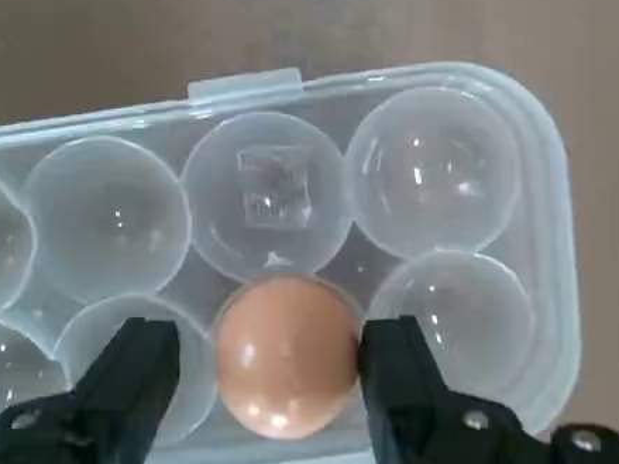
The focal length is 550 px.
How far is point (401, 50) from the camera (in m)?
0.178
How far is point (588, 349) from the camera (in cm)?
18.7
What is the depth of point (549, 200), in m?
0.146
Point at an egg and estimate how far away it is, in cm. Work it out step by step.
Location: (288, 336)
Edge pixels: (288, 277), (288, 439)
Size in pixels = 439 - 277 = 162 px
True size ≈ 4.2 cm
Distance from the camera = focal length · true size / size in pixels = 550 · 4.2 / 162 = 14.3 cm
